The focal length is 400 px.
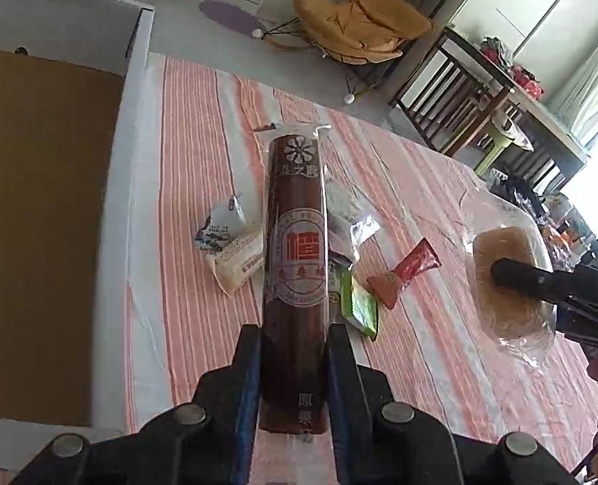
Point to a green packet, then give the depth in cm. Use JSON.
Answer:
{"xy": [362, 307], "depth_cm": 37.9}

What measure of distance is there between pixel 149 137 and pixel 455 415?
441mm

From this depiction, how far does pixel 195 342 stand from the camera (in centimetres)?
28.9

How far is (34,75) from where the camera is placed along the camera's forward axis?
0.360 m

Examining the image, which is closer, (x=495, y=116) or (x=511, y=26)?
(x=495, y=116)

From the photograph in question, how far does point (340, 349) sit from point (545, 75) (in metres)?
3.577

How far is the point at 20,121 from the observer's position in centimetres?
31.5

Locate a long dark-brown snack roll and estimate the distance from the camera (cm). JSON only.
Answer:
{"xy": [294, 255], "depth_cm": 12.7}

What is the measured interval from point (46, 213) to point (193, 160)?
0.181 meters

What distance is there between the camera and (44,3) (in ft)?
1.076

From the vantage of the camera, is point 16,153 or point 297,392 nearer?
point 297,392

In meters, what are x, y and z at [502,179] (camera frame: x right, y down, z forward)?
(0.595, -0.182, 1.062)

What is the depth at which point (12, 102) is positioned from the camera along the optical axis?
1.057 ft

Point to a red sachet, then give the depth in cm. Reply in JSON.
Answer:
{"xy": [407, 271], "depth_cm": 44.4}

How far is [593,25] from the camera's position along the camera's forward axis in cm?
233.4

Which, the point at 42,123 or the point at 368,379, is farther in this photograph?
the point at 42,123

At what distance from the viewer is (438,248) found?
57.2cm

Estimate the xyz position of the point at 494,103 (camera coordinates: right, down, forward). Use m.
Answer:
(1.043, -0.731, 1.870)

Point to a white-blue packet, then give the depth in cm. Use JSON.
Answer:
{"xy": [234, 242], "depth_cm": 35.0}

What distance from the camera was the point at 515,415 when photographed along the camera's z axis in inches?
16.44

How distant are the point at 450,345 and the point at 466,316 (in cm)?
7.6
